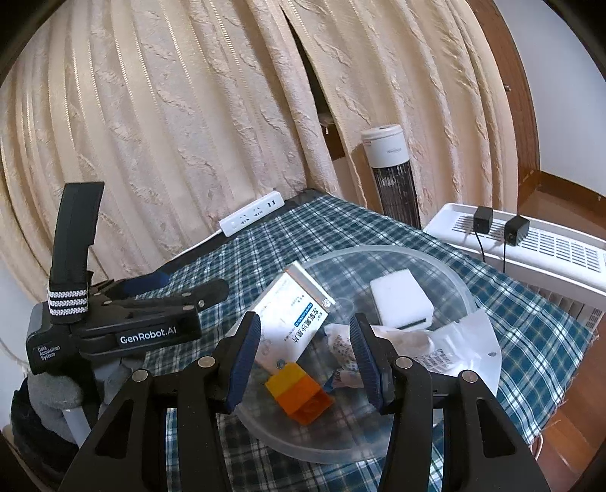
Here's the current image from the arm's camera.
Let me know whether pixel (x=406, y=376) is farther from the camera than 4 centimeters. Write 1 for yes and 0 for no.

1

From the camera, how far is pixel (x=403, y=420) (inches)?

Roughly 1.9 inches.

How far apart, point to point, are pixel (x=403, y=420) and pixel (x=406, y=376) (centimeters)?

Roughly 2.1 centimeters.

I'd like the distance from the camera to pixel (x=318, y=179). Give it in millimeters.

Roughly 605 millimeters.

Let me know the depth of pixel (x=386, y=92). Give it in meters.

Roughly 0.507 meters.

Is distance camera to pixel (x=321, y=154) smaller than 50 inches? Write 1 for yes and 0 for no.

1

